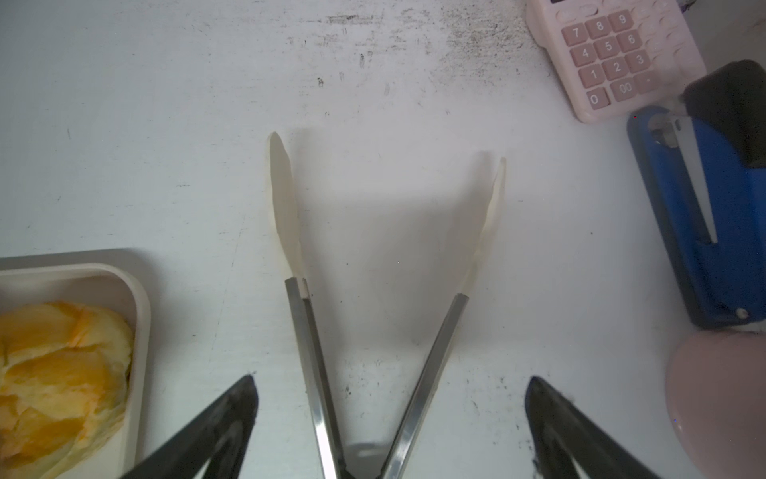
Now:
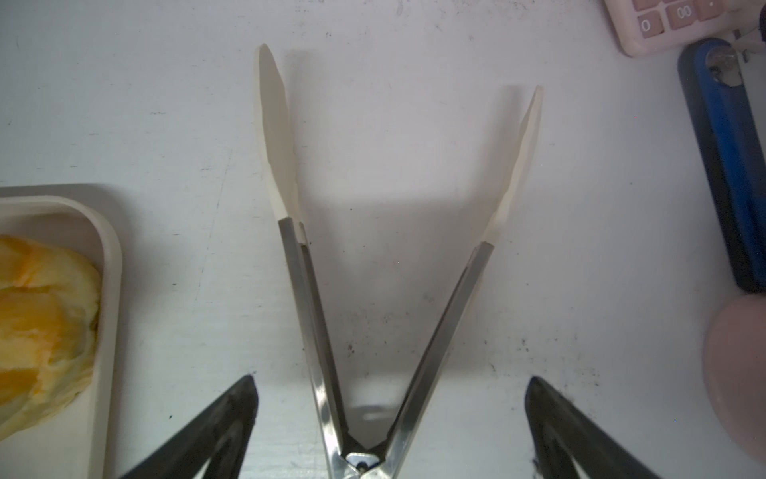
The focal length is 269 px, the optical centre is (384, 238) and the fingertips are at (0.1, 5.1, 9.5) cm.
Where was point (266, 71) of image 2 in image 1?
[276, 156]
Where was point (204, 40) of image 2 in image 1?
[222, 122]
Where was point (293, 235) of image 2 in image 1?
[297, 292]
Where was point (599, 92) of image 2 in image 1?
[559, 154]
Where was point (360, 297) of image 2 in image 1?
[355, 342]
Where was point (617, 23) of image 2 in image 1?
[571, 96]
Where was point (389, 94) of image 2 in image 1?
[378, 163]
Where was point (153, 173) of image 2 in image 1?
[177, 237]
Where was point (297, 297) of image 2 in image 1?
[300, 345]
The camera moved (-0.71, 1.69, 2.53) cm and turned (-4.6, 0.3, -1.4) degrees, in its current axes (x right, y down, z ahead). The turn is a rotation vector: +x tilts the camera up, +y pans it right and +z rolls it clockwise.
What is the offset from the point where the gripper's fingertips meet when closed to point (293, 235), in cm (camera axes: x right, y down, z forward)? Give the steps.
In image 1: (297, 292)
Lens distortion: small, but non-square pixels can throw off triangulation
Depth ≈ 13.5 cm
Right of the camera = (x − centre x) × depth ÷ focal length = (293 − 384) × 13.5 ÷ 269 = -4.6 cm
Down from the camera = (y − centre y) × depth ÷ focal length = (235 − 238) × 13.5 ÷ 269 = -0.2 cm
From the fingertips = (right, down, depth) − fingertips = (-4.6, -0.2, 13.5) − (0.1, 5.1, 9.5) = (-4.7, -5.3, 4.0) cm
Between the fingers? no
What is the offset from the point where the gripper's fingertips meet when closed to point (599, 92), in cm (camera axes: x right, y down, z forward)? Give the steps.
In image 1: (559, 154)
Lens distortion: small
With the camera's turn undone = (559, 154) rotated by (4.6, -0.3, 1.4) degrees = (564, 134)
Parallax in y = 134 − 92 = 42 px
Pixels from centre = 134 − 238 = -104 px
Depth = (focal length × move down − pixels from centre × move ahead) ÷ parallax = (269 × 1.69 − (-104) × 2.53) ÷ 42 = (454.61 − (-263.12)) ÷ 42 = 717.73 ÷ 42 = 17.1 cm
Right of the camera ≈ 13.7 cm
Down from the camera ≈ -8.7 cm
From the fingertips = (right, down, depth) − fingertips = (13.7, -8.7, 17.1) − (0.1, 5.1, 9.5) = (13.6, -13.8, 7.6) cm
Between the fingers? no
